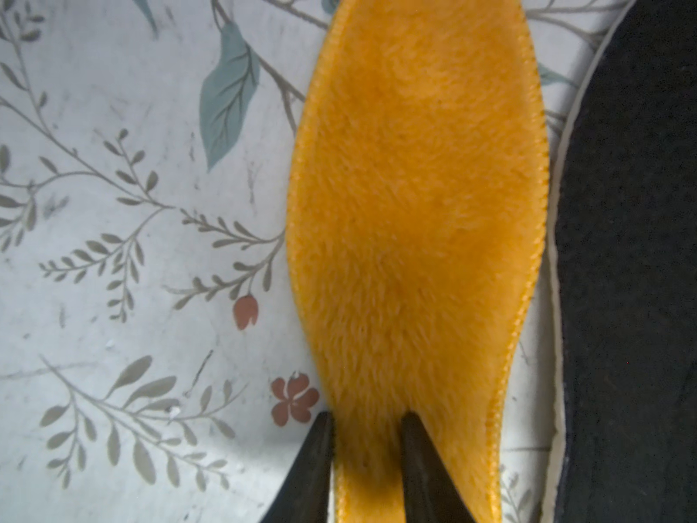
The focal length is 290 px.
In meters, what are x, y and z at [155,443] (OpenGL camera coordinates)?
(-0.062, -0.055, -0.099)

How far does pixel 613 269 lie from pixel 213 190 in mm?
128

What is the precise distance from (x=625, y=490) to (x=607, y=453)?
1.4 centimetres

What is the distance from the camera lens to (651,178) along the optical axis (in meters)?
0.086

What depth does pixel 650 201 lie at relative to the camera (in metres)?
0.087

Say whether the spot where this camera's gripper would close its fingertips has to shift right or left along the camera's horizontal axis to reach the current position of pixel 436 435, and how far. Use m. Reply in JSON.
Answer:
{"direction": "right", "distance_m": 0.022}

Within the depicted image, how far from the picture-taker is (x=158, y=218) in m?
0.094

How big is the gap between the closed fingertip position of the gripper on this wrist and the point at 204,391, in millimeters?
54

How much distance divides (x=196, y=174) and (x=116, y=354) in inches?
2.32

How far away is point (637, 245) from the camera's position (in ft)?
0.286

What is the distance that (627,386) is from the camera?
0.293 ft

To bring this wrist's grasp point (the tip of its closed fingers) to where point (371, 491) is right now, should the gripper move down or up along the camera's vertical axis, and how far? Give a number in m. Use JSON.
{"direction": "down", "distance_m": 0.017}

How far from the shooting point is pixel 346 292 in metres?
0.092

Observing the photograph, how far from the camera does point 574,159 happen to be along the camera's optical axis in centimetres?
8.6

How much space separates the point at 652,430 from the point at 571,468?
0.031m

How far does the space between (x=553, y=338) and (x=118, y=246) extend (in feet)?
0.473

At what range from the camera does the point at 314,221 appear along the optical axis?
91mm

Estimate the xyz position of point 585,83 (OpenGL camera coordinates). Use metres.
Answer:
(0.074, 0.052, -0.087)

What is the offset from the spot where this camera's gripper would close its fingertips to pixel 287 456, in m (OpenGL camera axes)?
(-0.026, -0.011, -0.004)

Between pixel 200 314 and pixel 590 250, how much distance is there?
12.4 cm

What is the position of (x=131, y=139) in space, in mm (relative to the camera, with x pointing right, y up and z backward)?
(-65, 34, -92)

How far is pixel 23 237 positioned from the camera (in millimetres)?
94
